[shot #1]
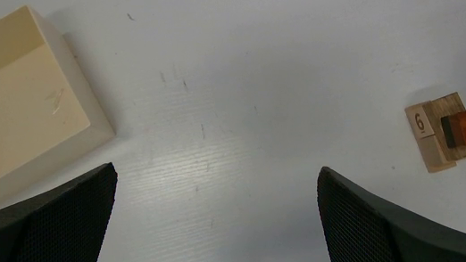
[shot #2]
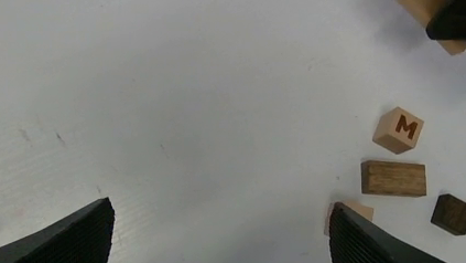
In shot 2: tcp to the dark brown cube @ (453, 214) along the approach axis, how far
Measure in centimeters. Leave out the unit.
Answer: 13.6
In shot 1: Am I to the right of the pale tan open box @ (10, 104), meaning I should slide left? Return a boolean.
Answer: True
